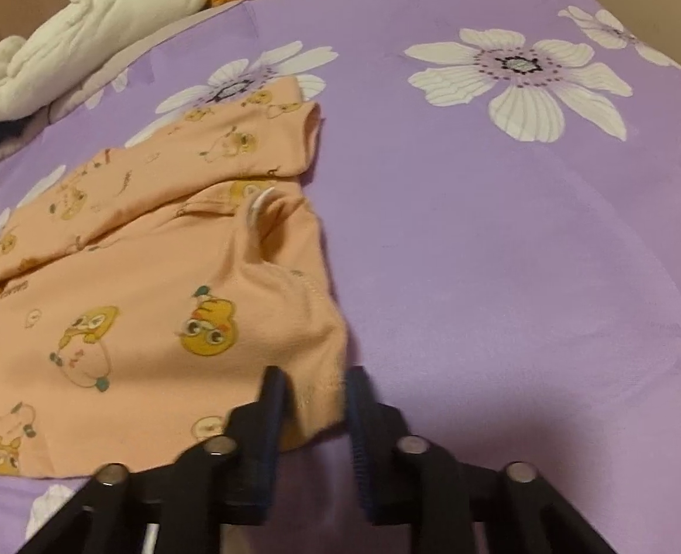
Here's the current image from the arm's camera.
I'd like to know how much farther the spot at x=85, y=299 is than the spot at x=134, y=330 from where the camera is. In millimetres, please.
23 mm.

How far is the spot at x=434, y=23 from the spot at x=327, y=444? In millimetres, please.
477 mm.

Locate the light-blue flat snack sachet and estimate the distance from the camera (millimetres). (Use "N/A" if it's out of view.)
N/A

